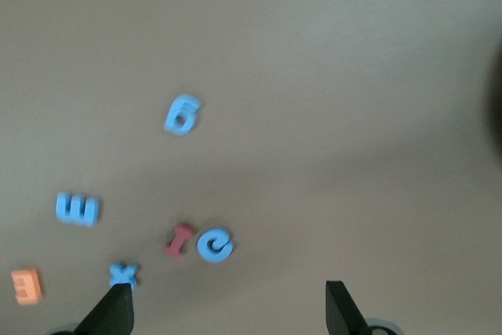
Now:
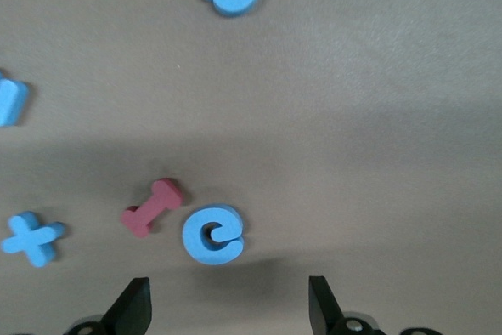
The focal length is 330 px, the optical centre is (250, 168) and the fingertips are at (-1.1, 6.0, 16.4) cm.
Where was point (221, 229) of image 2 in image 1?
[217, 240]
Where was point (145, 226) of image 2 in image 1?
[178, 252]
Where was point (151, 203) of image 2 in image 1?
[177, 239]
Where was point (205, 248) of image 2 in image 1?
[211, 254]
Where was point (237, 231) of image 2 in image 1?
[226, 239]
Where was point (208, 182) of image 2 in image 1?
[203, 218]
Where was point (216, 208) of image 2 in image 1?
[212, 230]
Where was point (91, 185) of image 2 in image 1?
[144, 239]
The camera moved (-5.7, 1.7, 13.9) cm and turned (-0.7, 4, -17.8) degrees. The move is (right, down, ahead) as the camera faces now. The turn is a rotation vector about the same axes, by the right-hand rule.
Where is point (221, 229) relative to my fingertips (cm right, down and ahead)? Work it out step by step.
Match in image 1: (217, 240)
Lens distortion: small
Corrected for the turn = (217, 240) rotated by (0.7, -4, 17.8) degrees = (174, 219)
Parallax in x = 174 − 221 = -47 px
Pixels from centre = 174 − 250 = -76 px
Depth = (focal length × move right − pixels from centre × move ahead) / parallax = (330 × (-5.7) − (-76) × 13.9) / (-47) = (-1881 − (-1056.4)) / (-47) = -824.6 / (-47) = 17.5 cm
Right of the camera = (x − centre x) × depth / focal length = (221 − 250) × 17.5 / 330 = -1.5 cm
Down from the camera = (y − centre y) × depth / focal length = (229 − 168) × 17.5 / 330 = 3.2 cm
Offset = (right, down, depth) − fingertips = (-1.5, 3.2, 17.5) − (-1.1, 6.0, 16.4) = (-0.4, -2.8, 1.1) cm
Between the fingers? no
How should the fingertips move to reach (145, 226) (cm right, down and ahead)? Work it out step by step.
Match in image 1: (178, 252)
Lens distortion: small, but there's too little parallax to triangulate reliably
Depth ≈ 17.0 cm
Right of the camera = (x − centre x) × depth / focal length = (145 − 250) × 17.0 / 330 = -5.4 cm
Down from the camera = (y − centre y) × depth / focal length = (226 − 168) × 17.0 / 330 = 3.0 cm
Offset = (right, down, depth) − fingertips = (-5.4, 3.0, 17.0) − (-1.1, 6.0, 16.4) = (-4.3, -3.0, 0.6) cm
Between the fingers? no
